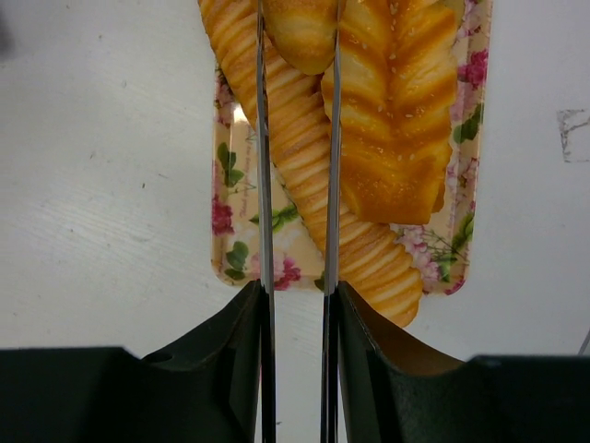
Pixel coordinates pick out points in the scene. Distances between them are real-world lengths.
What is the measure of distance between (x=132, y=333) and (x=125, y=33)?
25.6 centimetres

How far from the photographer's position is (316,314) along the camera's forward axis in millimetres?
318

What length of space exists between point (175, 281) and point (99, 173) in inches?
4.44

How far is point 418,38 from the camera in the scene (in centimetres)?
23.7

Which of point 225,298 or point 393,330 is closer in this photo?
point 393,330

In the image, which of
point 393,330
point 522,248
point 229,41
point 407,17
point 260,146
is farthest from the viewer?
point 522,248

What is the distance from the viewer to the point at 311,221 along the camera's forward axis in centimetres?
28.0

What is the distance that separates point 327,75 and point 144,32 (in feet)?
0.557

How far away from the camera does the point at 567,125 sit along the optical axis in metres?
0.304

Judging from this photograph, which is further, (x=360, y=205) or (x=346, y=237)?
(x=346, y=237)

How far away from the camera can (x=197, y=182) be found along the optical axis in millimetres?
308

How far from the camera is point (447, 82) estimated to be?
0.785 ft

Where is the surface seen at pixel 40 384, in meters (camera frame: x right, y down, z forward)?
(-0.029, 0.017, 0.040)

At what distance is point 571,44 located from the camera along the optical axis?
29.7 cm

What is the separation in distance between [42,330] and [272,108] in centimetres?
28.1

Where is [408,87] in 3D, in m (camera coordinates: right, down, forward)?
(0.071, -0.093, 0.240)

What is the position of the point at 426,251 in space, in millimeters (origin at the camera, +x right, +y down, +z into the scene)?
(106, 21, 310)

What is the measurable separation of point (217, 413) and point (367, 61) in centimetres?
22.2

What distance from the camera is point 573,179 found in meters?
0.308

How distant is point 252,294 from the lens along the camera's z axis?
0.127 m

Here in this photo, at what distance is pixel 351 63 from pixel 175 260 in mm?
212

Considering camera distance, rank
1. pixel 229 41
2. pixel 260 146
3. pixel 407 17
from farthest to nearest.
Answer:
1. pixel 260 146
2. pixel 229 41
3. pixel 407 17

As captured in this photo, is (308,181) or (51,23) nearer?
(308,181)
